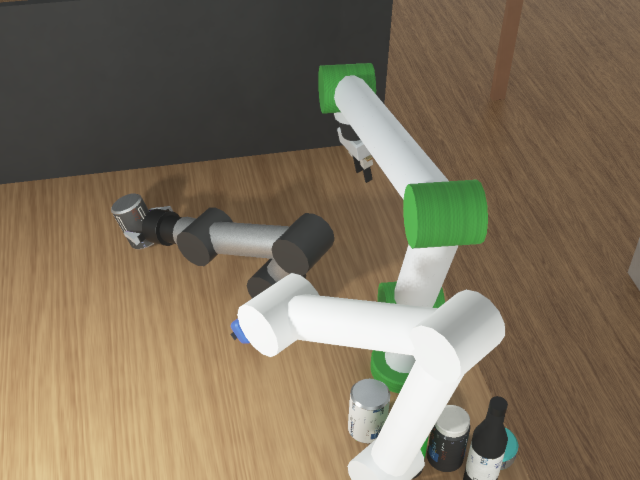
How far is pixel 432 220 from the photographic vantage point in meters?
1.389

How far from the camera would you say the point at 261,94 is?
2278mm

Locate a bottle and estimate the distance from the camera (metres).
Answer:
(488, 444), 1.559 metres

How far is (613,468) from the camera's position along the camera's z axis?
2.778 m

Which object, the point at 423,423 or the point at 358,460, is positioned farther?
the point at 358,460

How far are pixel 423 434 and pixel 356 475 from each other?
7.92 inches

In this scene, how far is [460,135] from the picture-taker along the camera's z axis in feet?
13.289

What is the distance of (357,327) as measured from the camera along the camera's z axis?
127.8 centimetres

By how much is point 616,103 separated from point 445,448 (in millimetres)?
3049

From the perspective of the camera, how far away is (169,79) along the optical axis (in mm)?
2193

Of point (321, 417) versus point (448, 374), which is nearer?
point (448, 374)

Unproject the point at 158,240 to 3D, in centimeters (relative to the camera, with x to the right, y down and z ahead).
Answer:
(-35.0, 0.1, 198.2)

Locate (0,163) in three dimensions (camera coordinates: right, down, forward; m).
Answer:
(-0.784, -0.188, 2.245)

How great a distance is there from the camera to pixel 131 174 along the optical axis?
7.636 feet

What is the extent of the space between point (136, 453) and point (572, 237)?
7.598 ft

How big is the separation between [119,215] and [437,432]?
0.859 m

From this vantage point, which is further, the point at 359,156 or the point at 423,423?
the point at 359,156

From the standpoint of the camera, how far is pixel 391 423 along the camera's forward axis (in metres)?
1.417
